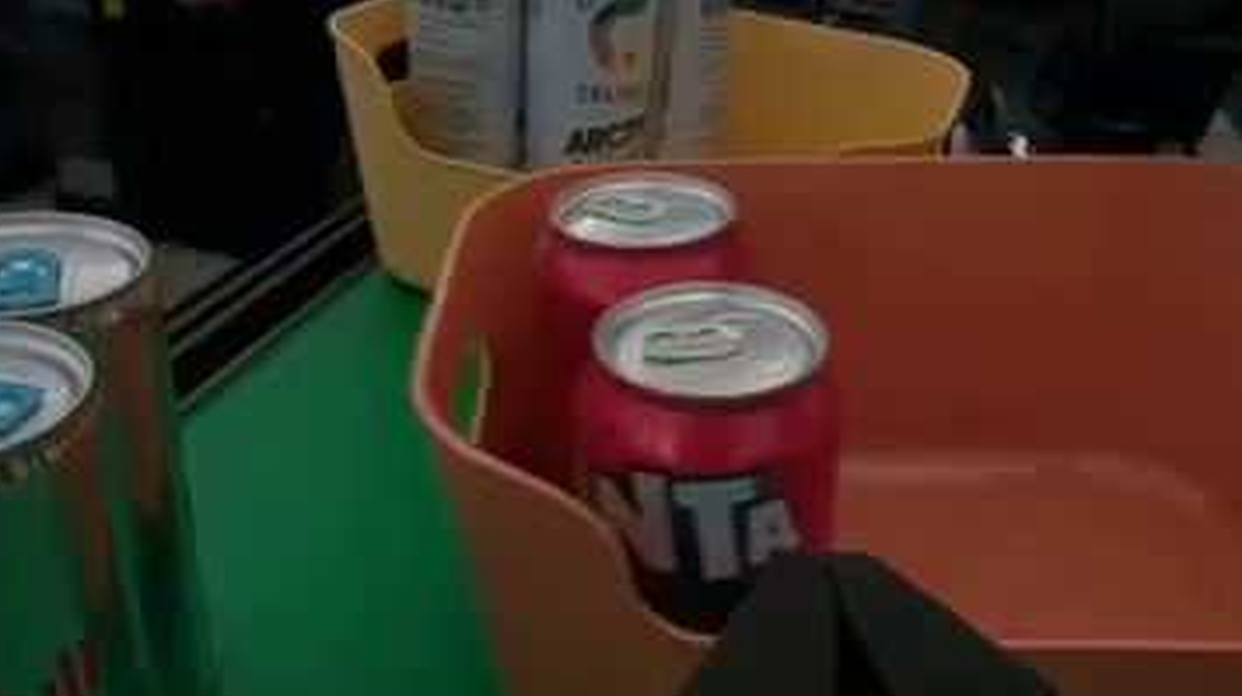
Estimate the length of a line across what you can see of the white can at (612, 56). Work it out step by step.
Actual span ≈ 5.6 cm
Edges: (531, 54), (657, 58)
Span in the image = √((657 − 531)² + (58 − 54)²) = 126 px
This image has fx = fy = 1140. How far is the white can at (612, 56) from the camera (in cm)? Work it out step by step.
Depth = focal length × actual span / span in the image = 1140 × 5.6 / 126 = 50.7 cm
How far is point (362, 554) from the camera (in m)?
0.382
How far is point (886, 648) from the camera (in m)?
0.083
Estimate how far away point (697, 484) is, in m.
0.245
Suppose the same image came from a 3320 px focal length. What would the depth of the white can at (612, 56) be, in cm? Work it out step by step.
Depth = focal length × actual span / span in the image = 3320 × 5.6 / 126 = 147.6 cm
